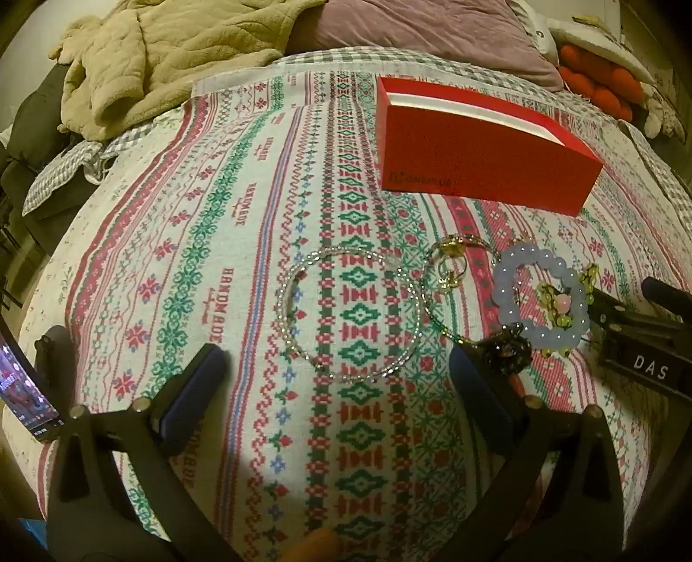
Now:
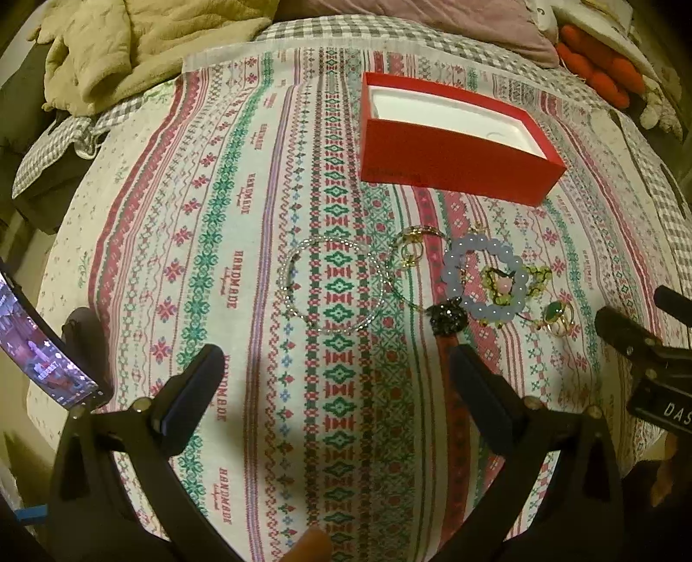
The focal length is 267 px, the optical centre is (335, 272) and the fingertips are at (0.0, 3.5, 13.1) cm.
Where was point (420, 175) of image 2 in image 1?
[450, 181]
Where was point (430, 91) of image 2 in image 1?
[451, 98]
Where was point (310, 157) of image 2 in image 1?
[321, 164]
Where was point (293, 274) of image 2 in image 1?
[296, 298]
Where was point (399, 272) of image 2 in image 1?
[438, 296]
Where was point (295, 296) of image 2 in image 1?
[299, 328]
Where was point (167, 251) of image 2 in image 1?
[146, 266]
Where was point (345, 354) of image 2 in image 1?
[369, 408]
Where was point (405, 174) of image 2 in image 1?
[433, 180]
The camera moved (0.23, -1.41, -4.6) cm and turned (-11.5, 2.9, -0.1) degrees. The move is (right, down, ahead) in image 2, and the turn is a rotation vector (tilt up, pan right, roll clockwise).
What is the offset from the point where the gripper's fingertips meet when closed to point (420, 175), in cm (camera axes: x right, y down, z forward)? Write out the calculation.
Match in image 1: (450, 181)
Lens distortion: significant, but it mostly cancels in the depth
With the camera's turn undone = (450, 181) rotated by (11.5, -2.9, 0.1) degrees = (444, 119)
Parallax in y = 119 − 175 = -56 px
Pixels from centre = 119 − 272 = -153 px
Depth = (focal length × move down − pixels from centre × move ahead) ÷ parallax = (267 × (-1.41) − (-153) × (-4.6)) ÷ (-56) = (-376.47 − 703.8) ÷ (-56) = -1080.27 ÷ (-56) = 19.3 cm
Right of the camera ≈ 6.7 cm
Down from the camera ≈ -7.7 cm
Offset = (right, down, depth) − fingertips = (6.7, -7.7, 19.3) − (0.0, 3.5, 13.1) = (6.7, -11.2, 6.2) cm
If I closed now, would that point be between the fingertips? no
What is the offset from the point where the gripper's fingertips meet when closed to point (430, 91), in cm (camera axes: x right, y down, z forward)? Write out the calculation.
Match in image 1: (451, 98)
Lens distortion: significant, but it mostly cancels in the depth
With the camera's turn undone = (451, 98) rotated by (11.5, -2.9, 0.1) degrees = (454, 15)
Parallax in y = 15 − 91 = -76 px
Pixels from centre = 15 − 272 = -257 px
Depth = (focal length × move down − pixels from centre × move ahead) ÷ parallax = (267 × (-1.41) − (-257) × (-4.6)) ÷ (-76) = (-376.47 − 1182.2) ÷ (-76) = -1558.67 ÷ (-76) = 20.5 cm
Right of the camera ≈ 9.4 cm
Down from the camera ≈ -17.8 cm
Offset = (right, down, depth) − fingertips = (9.4, -17.8, 20.5) − (0.0, 3.5, 13.1) = (9.4, -21.3, 7.4) cm
If I closed now, would that point be between the fingertips? no
